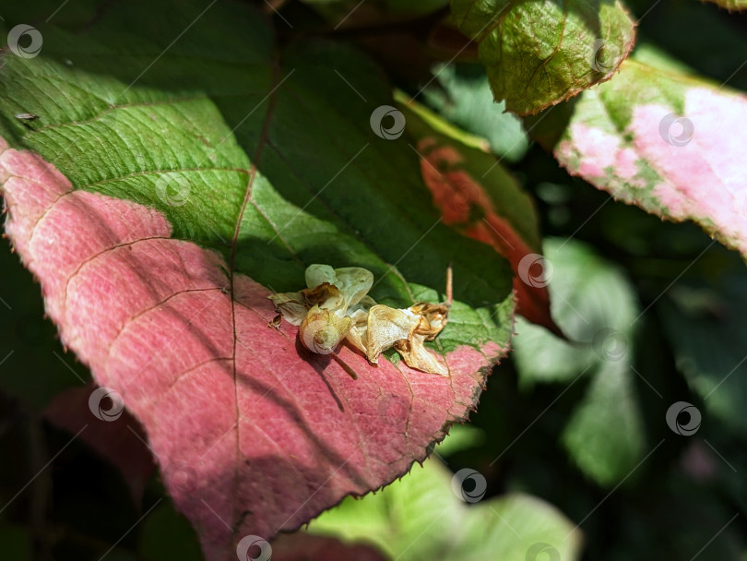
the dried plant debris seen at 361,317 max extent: 0.029m
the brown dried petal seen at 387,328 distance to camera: 0.176m
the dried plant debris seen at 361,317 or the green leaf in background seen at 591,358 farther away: The green leaf in background
